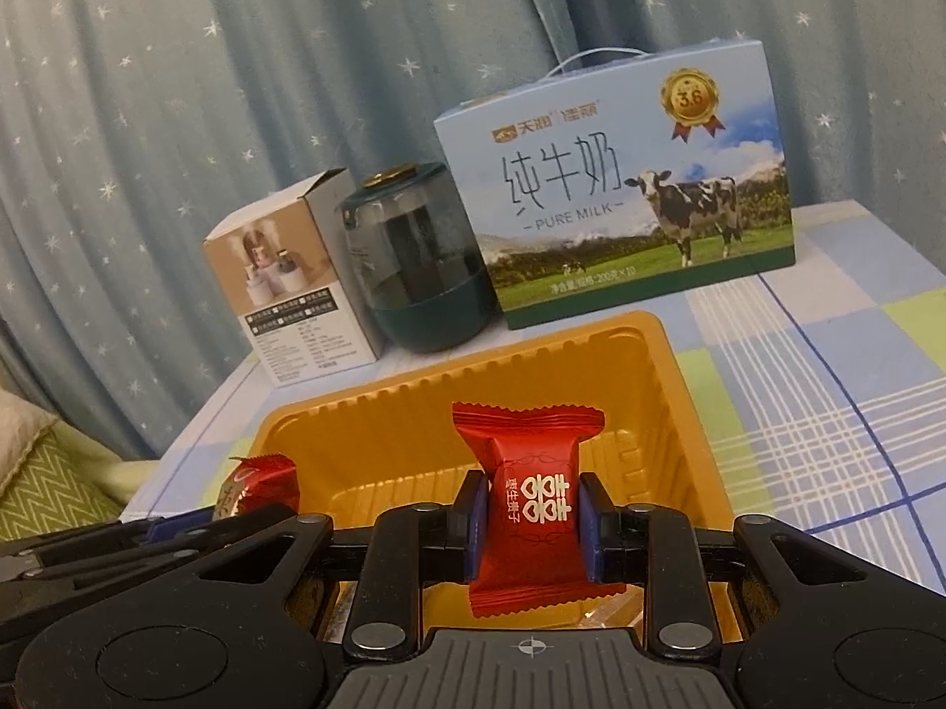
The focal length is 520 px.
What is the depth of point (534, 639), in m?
0.057
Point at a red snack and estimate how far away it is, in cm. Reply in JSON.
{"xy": [530, 565], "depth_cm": 12.8}
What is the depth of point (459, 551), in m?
0.091
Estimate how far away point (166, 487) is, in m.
0.427
